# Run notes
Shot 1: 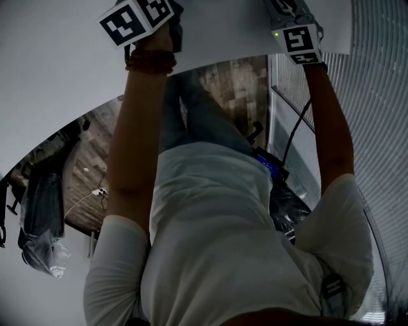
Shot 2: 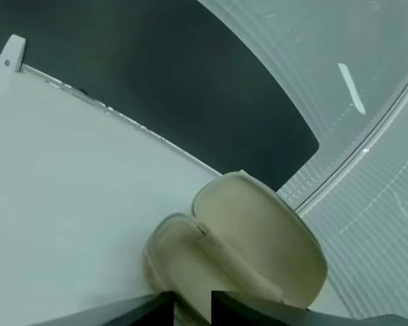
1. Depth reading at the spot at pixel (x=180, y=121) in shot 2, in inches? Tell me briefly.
Its depth is about 13.8 inches.
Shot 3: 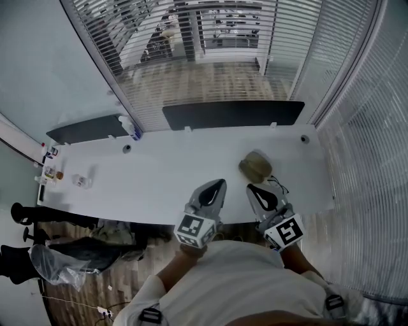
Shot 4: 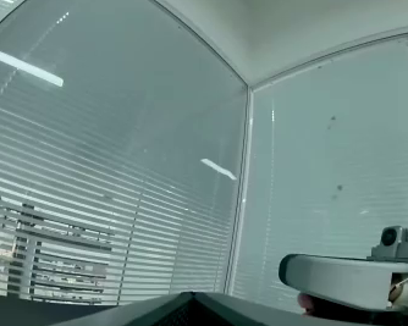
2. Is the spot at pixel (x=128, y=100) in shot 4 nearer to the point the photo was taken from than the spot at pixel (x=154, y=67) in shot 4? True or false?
True.
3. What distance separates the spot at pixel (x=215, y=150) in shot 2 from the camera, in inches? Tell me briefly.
Close to 15.8 inches.
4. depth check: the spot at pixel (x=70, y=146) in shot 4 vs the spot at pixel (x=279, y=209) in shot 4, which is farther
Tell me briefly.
The spot at pixel (x=279, y=209) in shot 4 is further.
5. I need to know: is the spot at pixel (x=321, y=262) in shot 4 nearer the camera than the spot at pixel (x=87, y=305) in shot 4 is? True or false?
True.
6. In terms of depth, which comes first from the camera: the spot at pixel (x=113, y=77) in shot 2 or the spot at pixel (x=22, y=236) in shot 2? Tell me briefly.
The spot at pixel (x=22, y=236) in shot 2, it seems.
